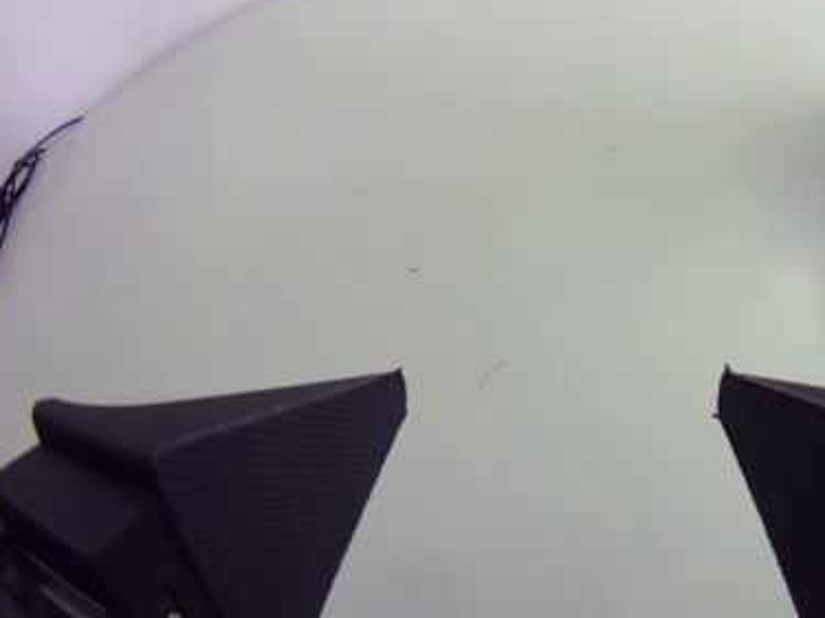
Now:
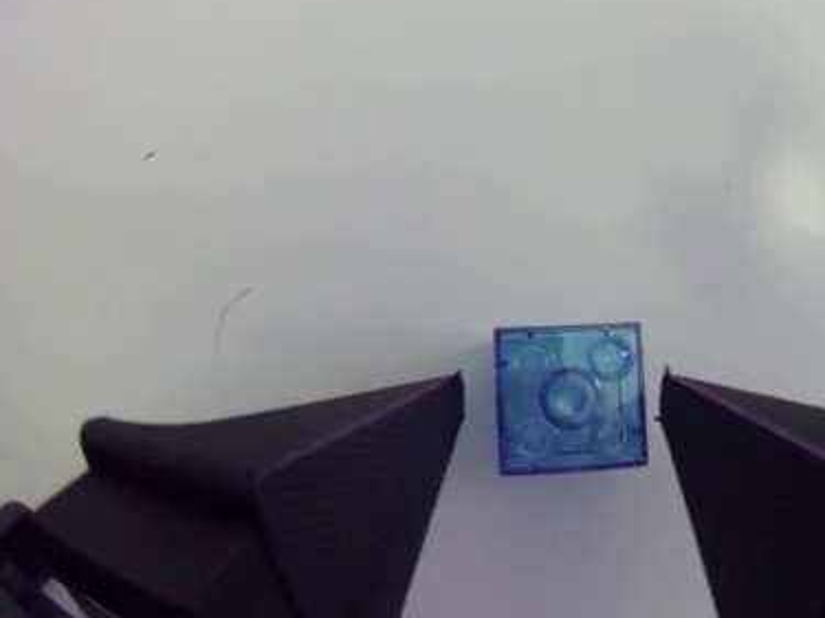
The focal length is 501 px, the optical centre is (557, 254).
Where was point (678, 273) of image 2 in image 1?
[766, 354]
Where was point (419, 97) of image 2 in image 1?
[611, 253]
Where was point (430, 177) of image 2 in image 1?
[622, 300]
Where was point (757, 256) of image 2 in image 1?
[811, 342]
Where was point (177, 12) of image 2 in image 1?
[413, 171]
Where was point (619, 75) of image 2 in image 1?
[727, 240]
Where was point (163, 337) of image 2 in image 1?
[431, 390]
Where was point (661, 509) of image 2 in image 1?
hidden
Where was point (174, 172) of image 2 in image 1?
[437, 285]
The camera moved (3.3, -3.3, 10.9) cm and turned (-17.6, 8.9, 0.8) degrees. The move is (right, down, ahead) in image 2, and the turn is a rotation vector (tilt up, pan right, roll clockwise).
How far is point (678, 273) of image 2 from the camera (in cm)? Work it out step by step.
Same point in image 1: (766, 354)
Lens distortion: too large to triangulate
Depth by eye ~ 14.8 cm
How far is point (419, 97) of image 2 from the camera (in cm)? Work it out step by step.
Same point in image 1: (611, 253)
Lens distortion: too large to triangulate
Depth by eye ~ 15.5 cm
